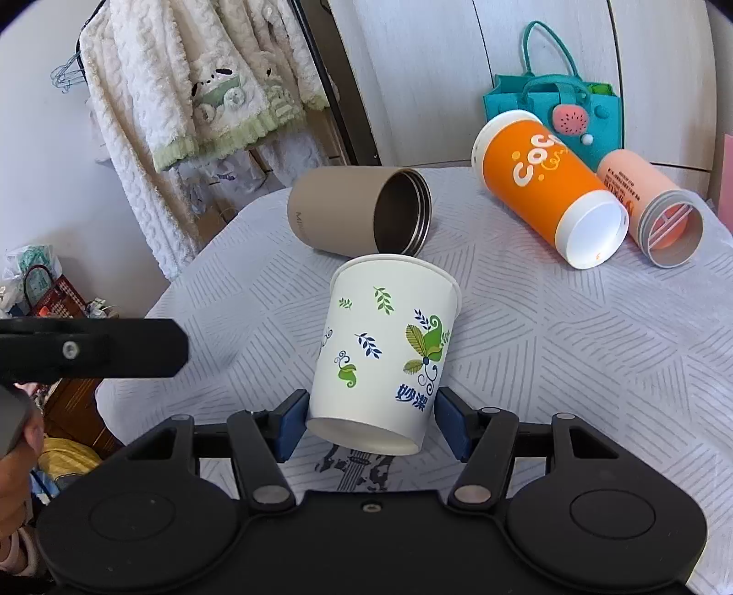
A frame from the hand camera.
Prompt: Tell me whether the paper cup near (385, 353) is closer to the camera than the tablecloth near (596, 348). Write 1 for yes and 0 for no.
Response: 1

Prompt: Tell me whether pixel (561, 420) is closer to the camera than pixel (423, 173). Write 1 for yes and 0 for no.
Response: 1

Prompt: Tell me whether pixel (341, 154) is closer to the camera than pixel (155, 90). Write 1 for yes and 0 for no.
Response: 0

